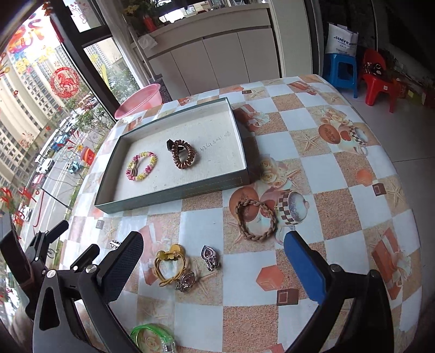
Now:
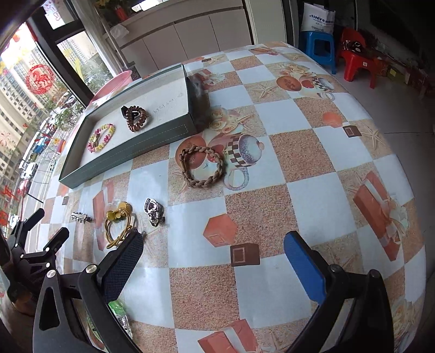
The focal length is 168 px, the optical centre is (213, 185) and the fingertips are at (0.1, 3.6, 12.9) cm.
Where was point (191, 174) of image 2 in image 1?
[245, 226]
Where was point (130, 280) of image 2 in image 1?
[182, 314]
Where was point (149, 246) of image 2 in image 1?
[204, 288]
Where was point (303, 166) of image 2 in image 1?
[338, 225]
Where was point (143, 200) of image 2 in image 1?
[199, 246]
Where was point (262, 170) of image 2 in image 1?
[306, 228]
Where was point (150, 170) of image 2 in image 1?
[203, 215]
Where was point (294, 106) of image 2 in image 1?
[334, 162]
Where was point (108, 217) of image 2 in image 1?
[158, 256]
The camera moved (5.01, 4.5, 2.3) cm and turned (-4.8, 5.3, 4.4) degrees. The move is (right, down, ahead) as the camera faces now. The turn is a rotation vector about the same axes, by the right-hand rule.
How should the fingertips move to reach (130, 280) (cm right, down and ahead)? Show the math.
In image 1: (182, 314)
Lens distortion: too large to triangulate
Depth ≈ 14.8 cm
Right of the camera ≈ -9.2 cm
Down from the camera ≈ 10.6 cm
Offset = (right, down, depth) - fingertips = (-9.2, 10.6, 14.8) - (0.1, 3.6, 12.9) = (-9.3, 7.0, 1.9) cm
Would the fingertips close on that exact spot? no
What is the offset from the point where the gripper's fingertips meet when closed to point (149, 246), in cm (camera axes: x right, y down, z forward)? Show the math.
In image 1: (204, 288)
Lens distortion: too large to triangulate
Depth ≈ 16.2 cm
Right of the camera ≈ -6.9 cm
Down from the camera ≈ 6.6 cm
Offset = (right, down, depth) - fingertips = (-6.9, 6.6, 16.2) - (0.1, 3.6, 12.9) = (-7.0, 3.0, 3.3) cm
Would the fingertips close on that exact spot? no
